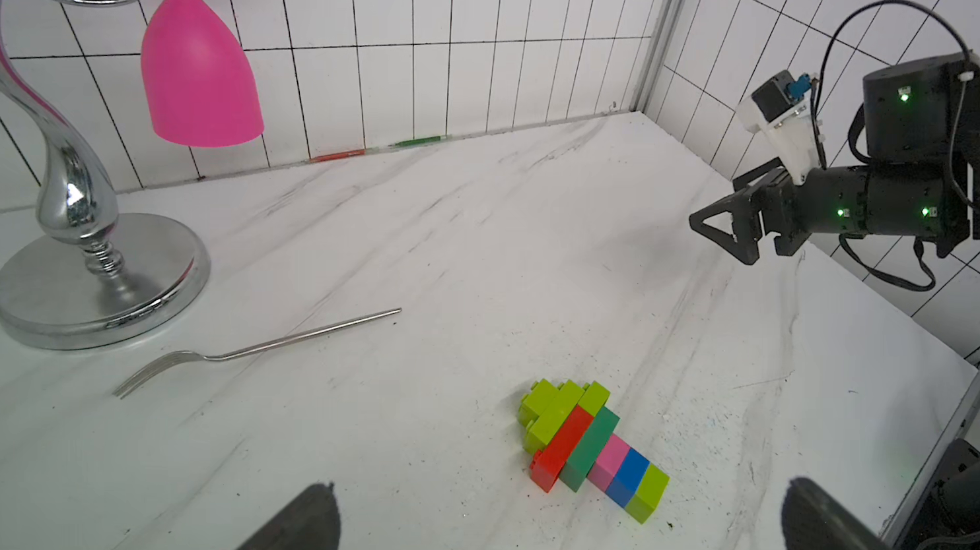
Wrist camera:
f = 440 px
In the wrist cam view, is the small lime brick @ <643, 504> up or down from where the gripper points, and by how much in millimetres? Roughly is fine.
Down: 248 millimetres.
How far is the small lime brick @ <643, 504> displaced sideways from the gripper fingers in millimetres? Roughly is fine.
Right: 76 millimetres.
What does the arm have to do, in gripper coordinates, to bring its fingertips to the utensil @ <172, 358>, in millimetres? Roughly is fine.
Left: 317 millimetres, then down: 159 millimetres, then forward: 232 millimetres.
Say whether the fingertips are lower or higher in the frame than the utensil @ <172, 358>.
Lower.
